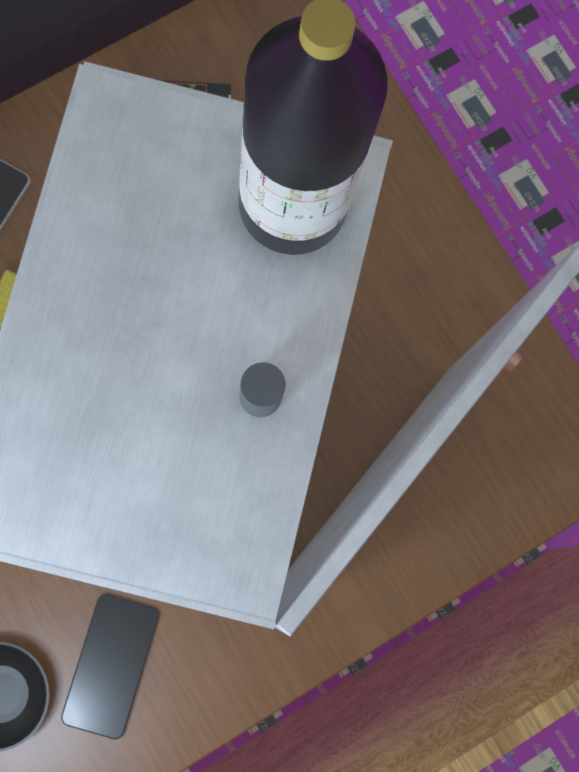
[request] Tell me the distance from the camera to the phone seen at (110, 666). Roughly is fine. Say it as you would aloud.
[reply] One hundred forty-six centimetres.
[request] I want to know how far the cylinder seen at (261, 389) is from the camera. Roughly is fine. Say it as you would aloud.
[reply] Eighty-nine centimetres.
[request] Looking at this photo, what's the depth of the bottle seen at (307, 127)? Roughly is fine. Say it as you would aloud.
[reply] Seventy-two centimetres.
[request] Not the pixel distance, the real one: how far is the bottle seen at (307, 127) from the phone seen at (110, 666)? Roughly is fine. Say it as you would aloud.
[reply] Ninety-one centimetres.
